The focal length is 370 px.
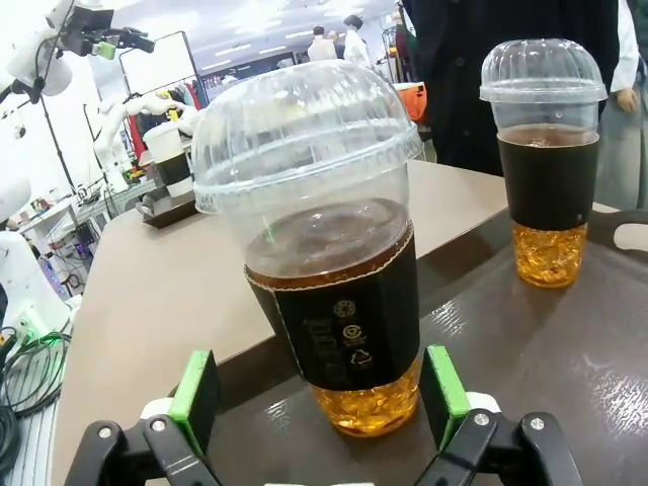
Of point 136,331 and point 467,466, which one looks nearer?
point 467,466

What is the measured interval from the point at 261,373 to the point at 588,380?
208mm

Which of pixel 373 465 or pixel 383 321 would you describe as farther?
pixel 373 465

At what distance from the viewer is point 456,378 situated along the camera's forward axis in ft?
0.35

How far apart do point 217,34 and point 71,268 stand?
3.76m

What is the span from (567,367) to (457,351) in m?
0.07

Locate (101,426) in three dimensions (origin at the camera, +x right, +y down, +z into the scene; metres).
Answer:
(-0.065, 0.051, 0.084)

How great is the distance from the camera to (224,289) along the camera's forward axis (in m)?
0.38

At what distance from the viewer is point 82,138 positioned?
2.18 metres

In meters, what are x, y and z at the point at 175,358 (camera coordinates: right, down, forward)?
(-0.130, 0.093, 0.293)

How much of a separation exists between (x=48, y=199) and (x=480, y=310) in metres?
2.57

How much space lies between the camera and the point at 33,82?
443mm

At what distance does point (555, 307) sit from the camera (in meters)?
0.23

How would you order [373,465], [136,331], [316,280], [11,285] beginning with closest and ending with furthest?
[316,280]
[373,465]
[136,331]
[11,285]

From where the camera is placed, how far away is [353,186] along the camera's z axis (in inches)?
4.43

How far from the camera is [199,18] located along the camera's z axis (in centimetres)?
407.6

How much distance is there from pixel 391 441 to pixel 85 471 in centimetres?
15.5

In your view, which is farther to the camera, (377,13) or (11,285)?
(377,13)

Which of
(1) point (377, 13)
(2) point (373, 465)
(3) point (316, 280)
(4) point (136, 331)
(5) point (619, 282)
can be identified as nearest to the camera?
(3) point (316, 280)

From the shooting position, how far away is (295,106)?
0.11 m

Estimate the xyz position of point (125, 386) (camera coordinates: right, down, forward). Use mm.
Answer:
(-175, 117, 273)

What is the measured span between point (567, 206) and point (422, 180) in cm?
32.6

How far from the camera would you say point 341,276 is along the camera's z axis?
0.400ft
